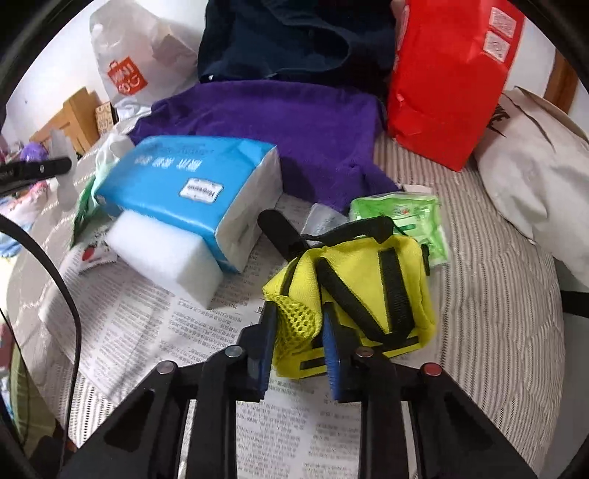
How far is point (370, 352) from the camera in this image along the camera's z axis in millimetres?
77

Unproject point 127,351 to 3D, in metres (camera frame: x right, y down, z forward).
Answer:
(-0.129, 0.076, 0.121)

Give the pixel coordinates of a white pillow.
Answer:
[534, 177]

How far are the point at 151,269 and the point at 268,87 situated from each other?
0.326 m

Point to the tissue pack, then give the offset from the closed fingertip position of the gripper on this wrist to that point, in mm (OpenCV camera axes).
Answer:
[184,184], offset (-74, -78, -3)

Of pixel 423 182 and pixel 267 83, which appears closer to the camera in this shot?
pixel 423 182

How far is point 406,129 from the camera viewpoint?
0.726ft

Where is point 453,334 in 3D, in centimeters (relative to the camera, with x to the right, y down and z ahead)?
(11.5, 6.3, 13.2)

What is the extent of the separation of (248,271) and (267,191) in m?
0.060

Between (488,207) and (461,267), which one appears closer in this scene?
(461,267)

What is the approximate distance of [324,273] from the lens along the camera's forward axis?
0.123 m

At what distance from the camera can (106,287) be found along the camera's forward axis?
14.8 cm

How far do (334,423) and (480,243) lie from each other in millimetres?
208

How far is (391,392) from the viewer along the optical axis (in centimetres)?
5.5

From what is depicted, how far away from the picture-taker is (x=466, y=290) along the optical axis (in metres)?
0.150

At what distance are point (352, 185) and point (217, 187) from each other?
101 mm

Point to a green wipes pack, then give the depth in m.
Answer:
(401, 217), 0.148 m

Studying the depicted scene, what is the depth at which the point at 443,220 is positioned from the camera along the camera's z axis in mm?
188

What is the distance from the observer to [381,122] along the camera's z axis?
0.253 metres

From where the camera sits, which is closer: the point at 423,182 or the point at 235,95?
the point at 423,182
